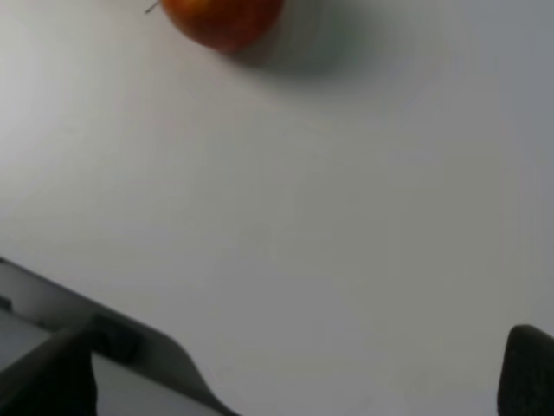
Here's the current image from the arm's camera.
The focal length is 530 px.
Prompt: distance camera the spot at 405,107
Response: 34.4 cm

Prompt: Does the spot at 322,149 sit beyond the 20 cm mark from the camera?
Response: yes

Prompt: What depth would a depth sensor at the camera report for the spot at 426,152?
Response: 34.1 cm

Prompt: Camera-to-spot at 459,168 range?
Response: 33.8 cm

